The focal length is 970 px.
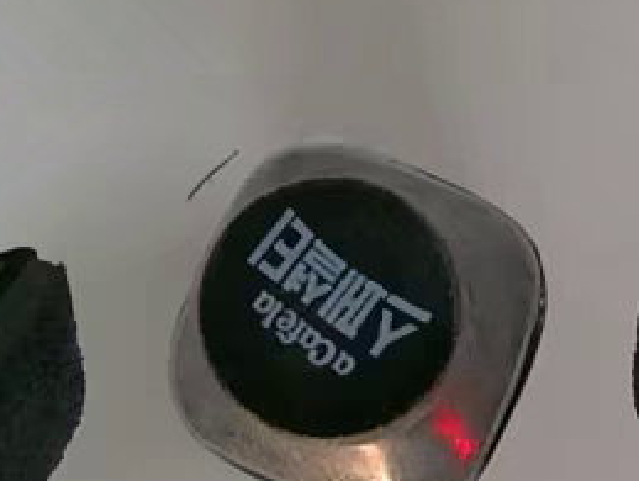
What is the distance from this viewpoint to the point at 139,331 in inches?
12.31

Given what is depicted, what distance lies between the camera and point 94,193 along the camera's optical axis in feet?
1.051

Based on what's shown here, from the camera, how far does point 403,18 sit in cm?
31.7

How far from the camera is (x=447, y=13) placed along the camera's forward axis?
12.42 inches

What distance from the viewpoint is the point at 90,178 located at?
32.1cm

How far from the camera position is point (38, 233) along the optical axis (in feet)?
1.052

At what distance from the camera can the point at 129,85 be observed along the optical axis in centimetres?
32.4

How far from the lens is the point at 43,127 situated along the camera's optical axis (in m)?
0.326

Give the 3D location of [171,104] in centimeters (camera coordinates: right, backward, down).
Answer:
(-4.8, -32.2, -4.5)

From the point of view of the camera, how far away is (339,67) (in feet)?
1.040
